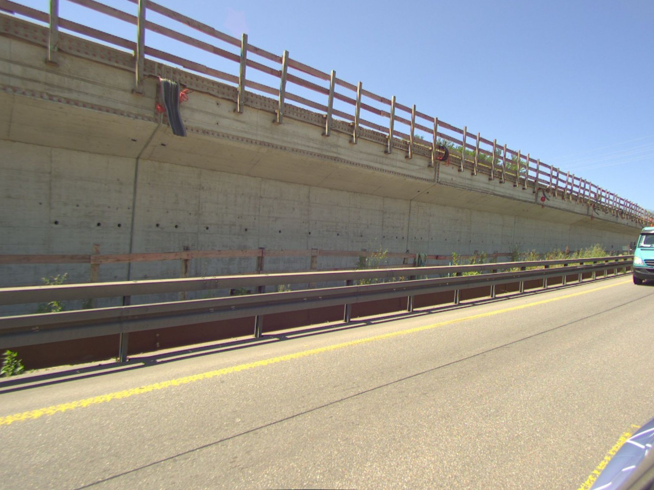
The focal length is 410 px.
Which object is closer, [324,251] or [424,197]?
[324,251]

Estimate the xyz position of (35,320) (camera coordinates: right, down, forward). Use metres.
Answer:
(-4.58, 1.15, 6.23)

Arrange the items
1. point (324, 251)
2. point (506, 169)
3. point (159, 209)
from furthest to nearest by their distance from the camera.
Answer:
point (506, 169), point (324, 251), point (159, 209)

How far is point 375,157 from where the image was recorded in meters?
12.4

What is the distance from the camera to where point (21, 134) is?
7.08 metres

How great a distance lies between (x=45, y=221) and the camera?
7.53 meters

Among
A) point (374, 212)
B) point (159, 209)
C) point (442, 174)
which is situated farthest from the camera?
point (442, 174)

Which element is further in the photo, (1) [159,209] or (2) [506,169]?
(2) [506,169]

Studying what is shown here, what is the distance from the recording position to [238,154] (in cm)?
964

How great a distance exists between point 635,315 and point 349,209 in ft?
25.3

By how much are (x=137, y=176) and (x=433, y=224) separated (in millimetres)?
11666

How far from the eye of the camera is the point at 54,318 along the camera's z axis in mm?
6284

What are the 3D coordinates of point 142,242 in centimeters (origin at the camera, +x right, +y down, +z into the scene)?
(-406, -5, 879)

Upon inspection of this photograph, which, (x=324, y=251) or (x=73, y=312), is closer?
(x=73, y=312)

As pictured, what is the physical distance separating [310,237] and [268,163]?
8.96 ft

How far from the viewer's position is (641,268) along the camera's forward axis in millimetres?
15869

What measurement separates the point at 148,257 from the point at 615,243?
44767 millimetres

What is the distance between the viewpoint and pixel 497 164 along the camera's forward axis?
17.9 m

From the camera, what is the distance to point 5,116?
21.8 feet

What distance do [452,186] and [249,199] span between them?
28.4 feet

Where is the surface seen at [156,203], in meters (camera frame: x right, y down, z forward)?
(-3.81, -0.90, 8.94)

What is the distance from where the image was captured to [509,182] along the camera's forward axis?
1910 cm

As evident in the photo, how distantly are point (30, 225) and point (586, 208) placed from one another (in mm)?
30977
